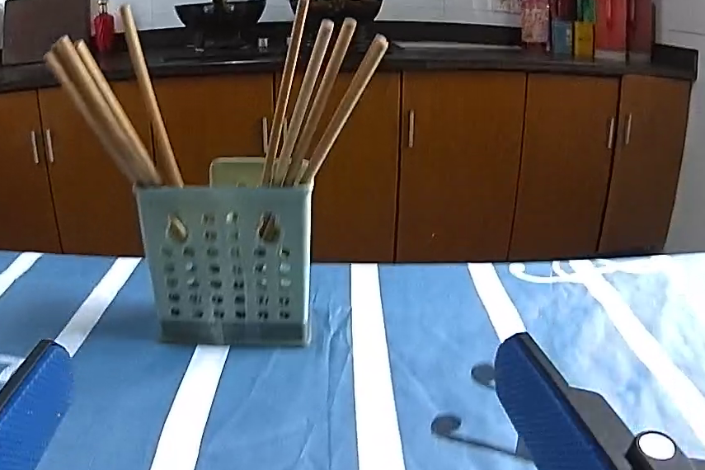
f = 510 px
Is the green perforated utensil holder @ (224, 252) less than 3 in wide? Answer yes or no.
No.
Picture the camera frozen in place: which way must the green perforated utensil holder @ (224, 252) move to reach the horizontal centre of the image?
Right.
